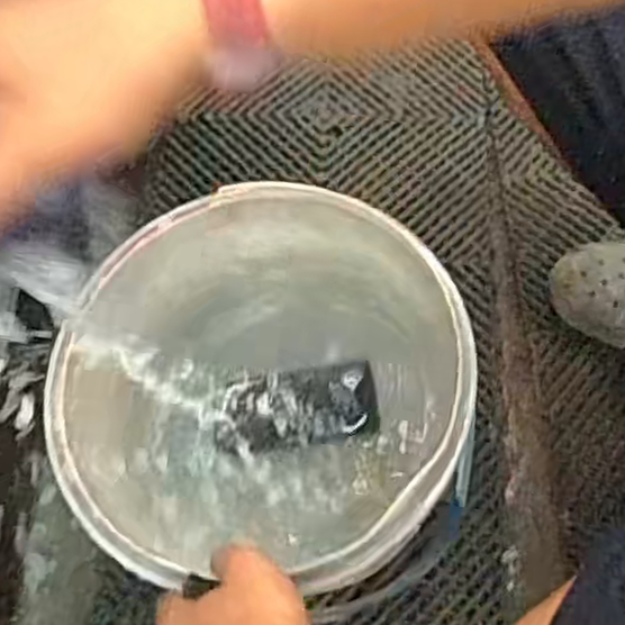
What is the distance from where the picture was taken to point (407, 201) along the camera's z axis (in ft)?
3.244

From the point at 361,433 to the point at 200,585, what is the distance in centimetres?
25.3

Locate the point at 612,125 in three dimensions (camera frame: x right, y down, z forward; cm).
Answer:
(21.8, -13.6, 58.3)

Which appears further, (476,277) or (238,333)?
(476,277)

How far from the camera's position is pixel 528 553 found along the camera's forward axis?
81.8 cm

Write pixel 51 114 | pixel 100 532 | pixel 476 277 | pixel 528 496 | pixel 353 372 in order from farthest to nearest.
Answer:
pixel 476 277, pixel 528 496, pixel 353 372, pixel 100 532, pixel 51 114

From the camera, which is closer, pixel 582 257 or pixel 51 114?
pixel 51 114

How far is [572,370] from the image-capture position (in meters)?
0.884

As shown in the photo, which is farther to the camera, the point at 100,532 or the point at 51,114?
the point at 100,532

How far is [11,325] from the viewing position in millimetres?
396

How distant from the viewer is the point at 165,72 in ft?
1.036

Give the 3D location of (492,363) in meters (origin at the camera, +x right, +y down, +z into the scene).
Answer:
(0.196, 0.055, 0.893)

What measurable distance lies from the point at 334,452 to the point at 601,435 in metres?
0.304

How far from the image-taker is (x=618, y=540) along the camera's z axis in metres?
0.813

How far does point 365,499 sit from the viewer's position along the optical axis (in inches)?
28.54

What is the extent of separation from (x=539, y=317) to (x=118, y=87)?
0.682 metres

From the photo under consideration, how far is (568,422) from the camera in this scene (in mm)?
866

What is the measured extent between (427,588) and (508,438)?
0.171 m

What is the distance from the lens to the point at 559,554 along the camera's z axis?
815 millimetres

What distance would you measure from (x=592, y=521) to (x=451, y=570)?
0.500 ft

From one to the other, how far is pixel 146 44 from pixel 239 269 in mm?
442

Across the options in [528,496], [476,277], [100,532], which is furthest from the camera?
[476,277]

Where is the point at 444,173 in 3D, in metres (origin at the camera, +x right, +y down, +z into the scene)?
(0.161, -0.168, 0.996)
